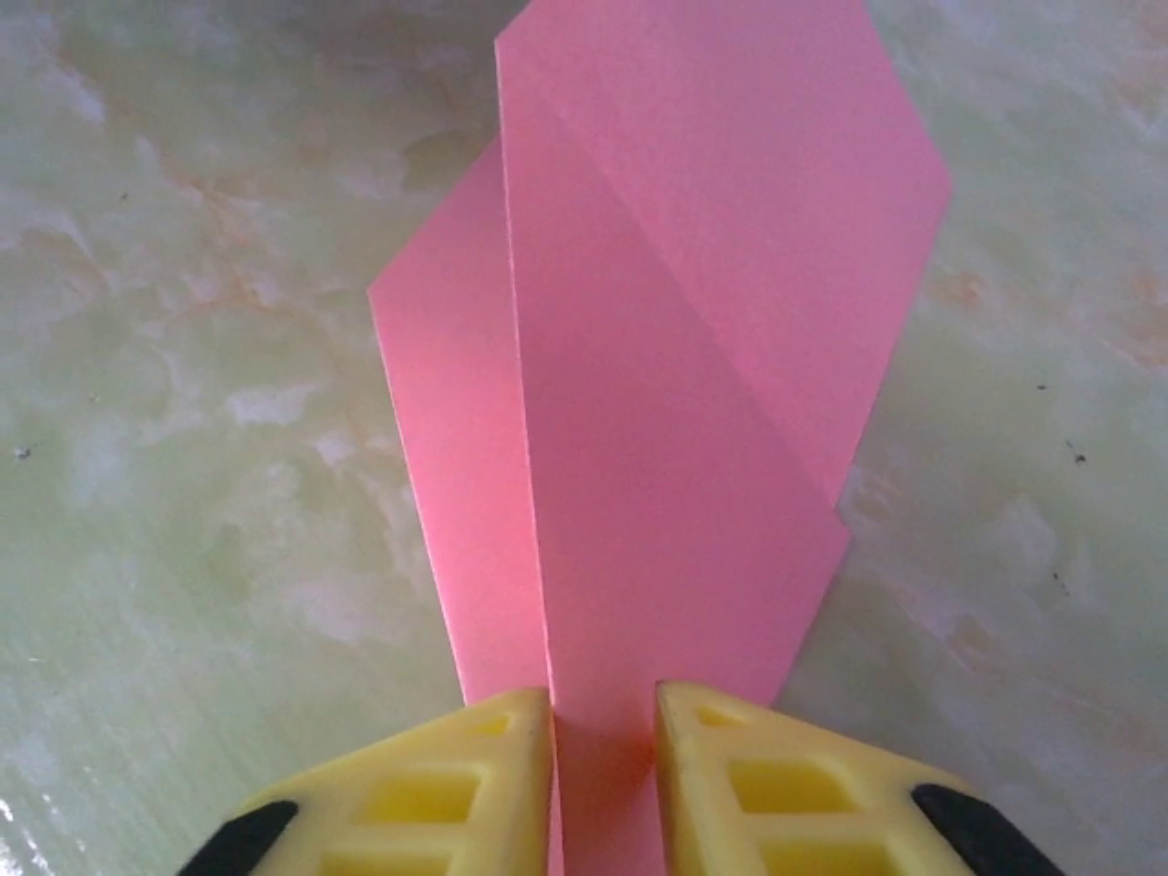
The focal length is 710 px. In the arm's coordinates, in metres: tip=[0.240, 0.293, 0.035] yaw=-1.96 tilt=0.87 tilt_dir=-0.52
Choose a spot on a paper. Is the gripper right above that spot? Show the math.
Paper: pixel (639, 327)
Where the gripper would land: (602, 717)
Error right in the image ≈ 0.005 m
Error up in the image ≈ 0.055 m
Image right, in the arm's axes = (cos(yaw), sin(yaw)) = (cos(-1.96), sin(-1.96)) = (-0.379, -0.925)
Image up, in the arm's axes = (-sin(yaw), cos(yaw)) = (0.925, -0.379)
Move = error right × image right + error up × image up = 0.005 × (-0.379, -0.925) + 0.055 × (0.925, -0.379) = (0.049, -0.025) m
Target = tip + move = (0.240, 0.293) + (0.049, -0.025) = (0.289, 0.268) m
Length of the move = √(0.049² + (-0.025)²) = 0.055 m
Lined up (within 0.02 m)? 0.055 ≥ 0.02, so no
